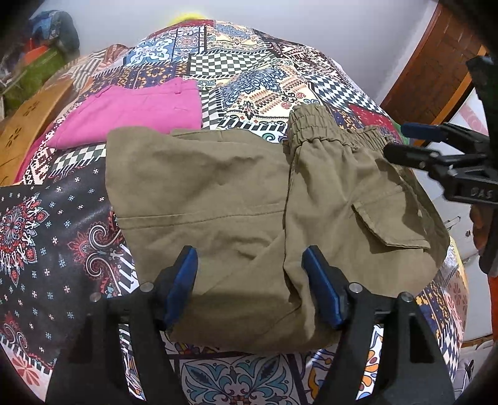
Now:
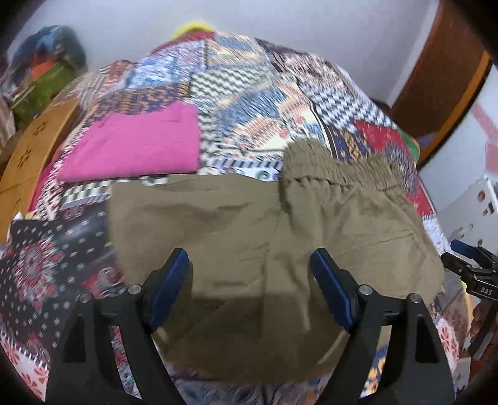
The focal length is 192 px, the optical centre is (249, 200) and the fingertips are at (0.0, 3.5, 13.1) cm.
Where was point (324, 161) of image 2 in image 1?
[332, 125]
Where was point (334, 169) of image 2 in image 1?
[342, 133]
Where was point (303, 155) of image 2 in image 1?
[312, 118]
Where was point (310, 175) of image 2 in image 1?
[322, 137]
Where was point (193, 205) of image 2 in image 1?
[203, 153]
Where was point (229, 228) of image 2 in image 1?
[243, 180]
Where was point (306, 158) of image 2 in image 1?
[315, 121]
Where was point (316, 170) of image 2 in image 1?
[327, 132]
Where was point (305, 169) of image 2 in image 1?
[317, 131]
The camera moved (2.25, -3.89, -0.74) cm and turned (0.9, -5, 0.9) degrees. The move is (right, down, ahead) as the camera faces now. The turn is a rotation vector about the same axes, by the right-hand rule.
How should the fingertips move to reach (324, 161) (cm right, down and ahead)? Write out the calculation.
In image 1: (332, 125)
Lens distortion: too large to triangulate
Depth ≈ 16.7 cm
Right of the camera ≈ 6.9 cm
Down from the camera ≈ -3.7 cm
Offset = (right, down, depth) - fingertips = (6.9, -3.7, 16.7) - (0.0, 3.5, 13.1) = (6.9, -7.2, 3.6) cm
Would the fingertips close on that exact spot? no
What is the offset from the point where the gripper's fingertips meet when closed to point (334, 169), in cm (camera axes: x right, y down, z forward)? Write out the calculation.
In image 1: (342, 133)
Lens distortion: too large to triangulate
Depth ≈ 16.7 cm
Right of the camera ≈ 8.0 cm
Down from the camera ≈ -3.0 cm
Offset = (right, down, depth) - fingertips = (8.0, -3.0, 16.7) - (0.0, 3.5, 13.1) = (8.0, -6.5, 3.6) cm
Would the fingertips close on that exact spot? no
